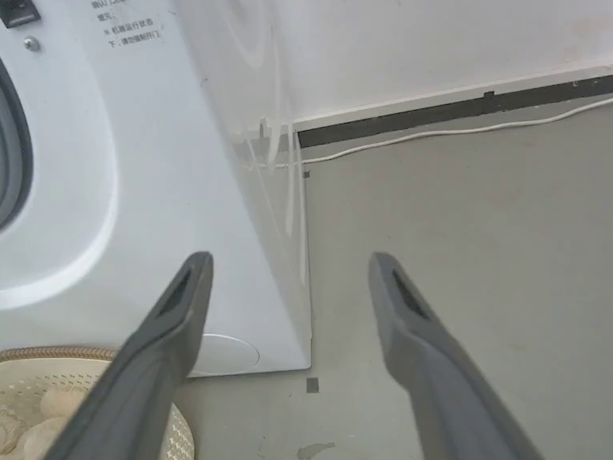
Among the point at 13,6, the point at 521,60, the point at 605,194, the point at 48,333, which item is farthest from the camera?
the point at 521,60

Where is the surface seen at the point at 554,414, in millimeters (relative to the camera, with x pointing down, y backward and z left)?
(223, -470, -301)

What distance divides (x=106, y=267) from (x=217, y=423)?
298mm

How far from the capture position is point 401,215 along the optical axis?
74.1 cm

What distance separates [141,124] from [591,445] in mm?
567

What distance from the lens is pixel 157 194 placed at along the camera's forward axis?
1.016 feet

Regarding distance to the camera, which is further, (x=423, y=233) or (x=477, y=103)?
(x=477, y=103)

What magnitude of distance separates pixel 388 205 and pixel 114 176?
1.815 feet

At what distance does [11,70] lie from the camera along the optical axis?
0.864 ft

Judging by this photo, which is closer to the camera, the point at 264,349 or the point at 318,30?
the point at 264,349

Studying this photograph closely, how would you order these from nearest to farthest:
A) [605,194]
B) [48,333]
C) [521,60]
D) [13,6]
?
[13,6], [48,333], [605,194], [521,60]

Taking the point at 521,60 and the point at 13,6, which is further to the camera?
the point at 521,60

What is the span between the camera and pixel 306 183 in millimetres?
866

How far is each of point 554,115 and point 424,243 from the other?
1.333 ft

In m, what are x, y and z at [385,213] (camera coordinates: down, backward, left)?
(-0.031, -0.753, -0.145)

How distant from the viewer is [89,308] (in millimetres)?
408

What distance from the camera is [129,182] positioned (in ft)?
0.989

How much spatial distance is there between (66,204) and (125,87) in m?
0.144

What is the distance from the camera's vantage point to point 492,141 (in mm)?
834

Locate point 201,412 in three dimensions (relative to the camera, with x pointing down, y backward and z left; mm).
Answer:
(266, -546, 154)

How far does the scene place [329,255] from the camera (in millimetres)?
706

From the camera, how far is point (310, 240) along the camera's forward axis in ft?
2.431

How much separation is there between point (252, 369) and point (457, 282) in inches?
13.58
